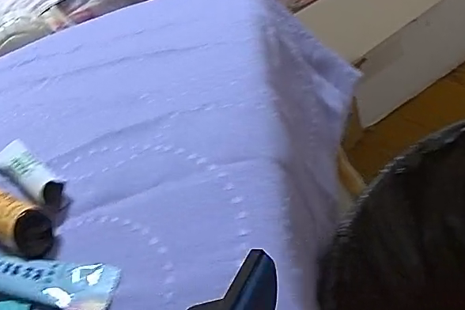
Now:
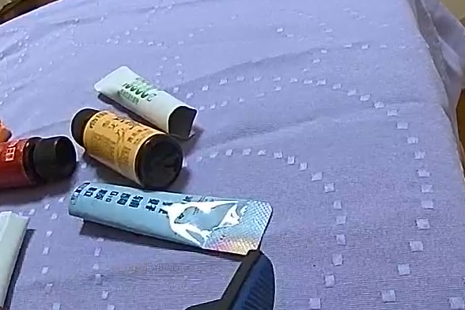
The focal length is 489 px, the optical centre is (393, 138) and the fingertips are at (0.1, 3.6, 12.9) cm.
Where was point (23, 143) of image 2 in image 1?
out of view
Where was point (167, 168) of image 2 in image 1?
[40, 238]
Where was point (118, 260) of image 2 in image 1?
out of view
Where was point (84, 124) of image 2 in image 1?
out of view
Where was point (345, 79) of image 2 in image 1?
[188, 142]
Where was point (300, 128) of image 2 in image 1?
[147, 194]
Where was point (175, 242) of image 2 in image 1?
[46, 305]
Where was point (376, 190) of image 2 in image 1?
[201, 251]
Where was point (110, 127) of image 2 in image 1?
out of view
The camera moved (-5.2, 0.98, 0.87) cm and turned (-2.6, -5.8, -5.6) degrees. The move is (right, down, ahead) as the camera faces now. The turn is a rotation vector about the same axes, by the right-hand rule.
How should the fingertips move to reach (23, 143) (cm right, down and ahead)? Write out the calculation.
Same point in image 1: out of view, so can't triangulate
Estimated depth ~ 18.7 cm
Right of the camera ~ -17.9 cm
Down from the camera ~ 0.2 cm
From the fingertips = (right, down, depth) - fingertips = (-17.9, 0.2, 18.7) - (0.1, 3.6, 12.9) = (-18.0, -3.4, 5.8) cm
Between the fingers? no
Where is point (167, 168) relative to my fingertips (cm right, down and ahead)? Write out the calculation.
Same point in image 1: (40, 238)
Lens distortion: too large to triangulate
Estimated depth ~ 18.3 cm
Right of the camera ~ -9.2 cm
Down from the camera ~ 1.2 cm
From the fingertips = (right, down, depth) - fingertips = (-9.2, 1.2, 18.3) - (0.1, 3.6, 12.9) = (-9.3, -2.4, 5.4) cm
Between the fingers? no
